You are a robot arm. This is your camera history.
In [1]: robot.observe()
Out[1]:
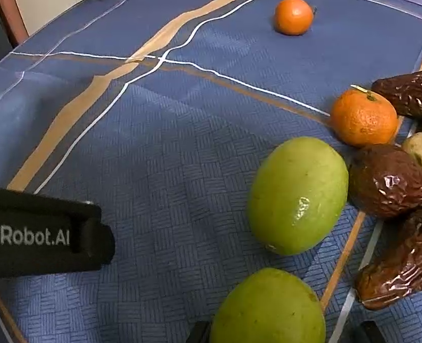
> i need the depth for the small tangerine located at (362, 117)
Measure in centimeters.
14.2 cm.
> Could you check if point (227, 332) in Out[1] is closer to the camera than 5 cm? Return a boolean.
False
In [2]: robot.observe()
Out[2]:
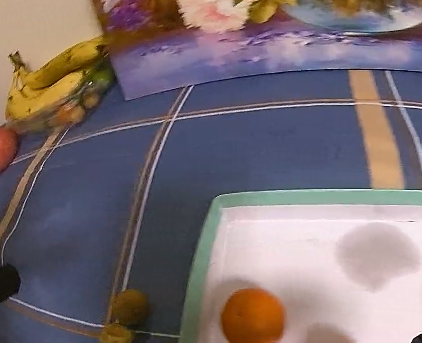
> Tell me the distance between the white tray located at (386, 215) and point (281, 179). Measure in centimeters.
8.4 cm.
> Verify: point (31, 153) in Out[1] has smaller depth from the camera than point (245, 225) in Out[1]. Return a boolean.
False
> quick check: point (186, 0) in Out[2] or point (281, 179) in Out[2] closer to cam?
Point (281, 179) in Out[2].
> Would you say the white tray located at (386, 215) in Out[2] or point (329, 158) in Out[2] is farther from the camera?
Point (329, 158) in Out[2].
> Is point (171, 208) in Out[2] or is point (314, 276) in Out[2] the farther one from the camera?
Point (171, 208) in Out[2].
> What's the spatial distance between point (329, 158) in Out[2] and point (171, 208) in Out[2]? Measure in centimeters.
13.5 cm.
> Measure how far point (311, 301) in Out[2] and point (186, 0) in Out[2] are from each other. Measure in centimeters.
33.4 cm.
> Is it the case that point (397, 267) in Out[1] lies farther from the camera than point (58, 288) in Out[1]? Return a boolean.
False
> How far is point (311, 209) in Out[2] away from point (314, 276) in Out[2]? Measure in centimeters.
4.7 cm.
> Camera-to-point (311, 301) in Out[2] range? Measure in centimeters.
17.3 cm.
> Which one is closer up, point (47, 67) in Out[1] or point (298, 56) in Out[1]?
Point (298, 56) in Out[1].
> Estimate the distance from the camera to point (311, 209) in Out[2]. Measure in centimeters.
20.4 cm.
